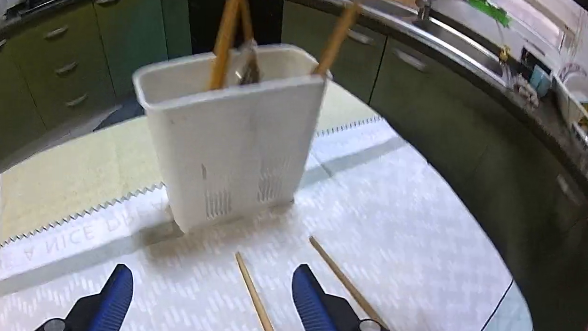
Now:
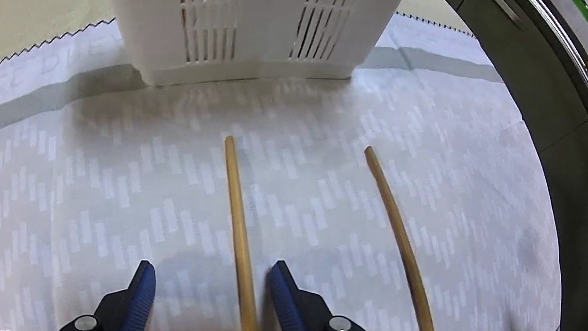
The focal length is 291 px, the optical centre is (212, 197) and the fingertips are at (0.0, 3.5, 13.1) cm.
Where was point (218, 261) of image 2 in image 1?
[248, 312]
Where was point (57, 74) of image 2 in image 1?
[121, 231]
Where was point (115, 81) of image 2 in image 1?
[163, 233]
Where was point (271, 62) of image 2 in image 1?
[249, 207]
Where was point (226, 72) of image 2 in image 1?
[226, 218]
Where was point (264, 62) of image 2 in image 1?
[245, 208]
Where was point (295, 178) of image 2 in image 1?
[275, 264]
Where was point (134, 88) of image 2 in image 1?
[177, 236]
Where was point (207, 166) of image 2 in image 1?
[230, 270]
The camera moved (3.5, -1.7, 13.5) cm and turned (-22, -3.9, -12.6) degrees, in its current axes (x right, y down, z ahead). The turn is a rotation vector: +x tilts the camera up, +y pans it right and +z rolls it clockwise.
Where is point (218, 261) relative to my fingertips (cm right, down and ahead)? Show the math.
Match in image 1: (248, 312)
Lens distortion: too large to triangulate
Depth by eye ≈ 13.0 cm
Right of the camera = (x - centre x) × depth / focal length = (218 - 212) × 13.0 / 291 = 0.3 cm
Down from the camera = (y - centre y) × depth / focal length = (261 - 197) × 13.0 / 291 = 2.9 cm
From the fingertips = (right, down, depth) - fingertips = (0.3, 2.9, 13.0) - (0.0, 3.5, 13.1) = (0.3, -0.6, -0.1) cm
Between the fingers? yes
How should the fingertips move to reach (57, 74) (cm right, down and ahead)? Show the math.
Match in image 1: (121, 231)
Lens distortion: too large to triangulate
Depth by eye ≈ 16.4 cm
Right of the camera ≈ -10.5 cm
Down from the camera ≈ -8.4 cm
From the fingertips = (right, down, depth) - fingertips = (-10.5, -8.4, 16.4) - (0.0, 3.5, 13.1) = (-10.5, -11.9, 3.3) cm
Between the fingers? no
